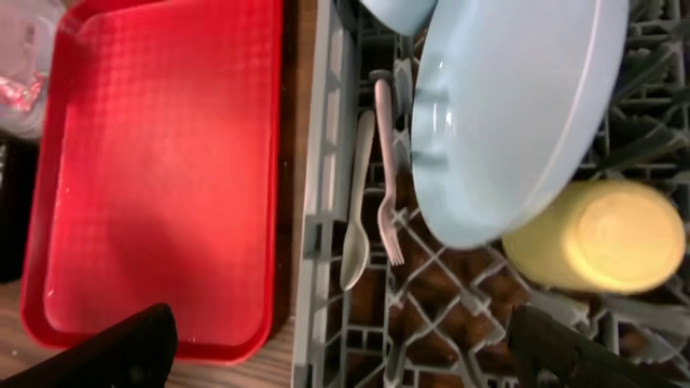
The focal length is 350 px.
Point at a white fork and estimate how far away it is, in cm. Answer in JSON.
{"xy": [388, 160], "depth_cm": 30.5}
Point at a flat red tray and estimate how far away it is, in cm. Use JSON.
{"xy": [162, 162], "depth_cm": 38.3}
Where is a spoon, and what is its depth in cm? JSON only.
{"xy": [356, 233], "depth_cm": 28.8}
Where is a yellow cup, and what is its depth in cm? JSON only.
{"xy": [598, 237], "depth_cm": 17.4}
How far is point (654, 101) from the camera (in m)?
0.271
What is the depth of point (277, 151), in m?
0.338
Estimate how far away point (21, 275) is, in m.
0.399
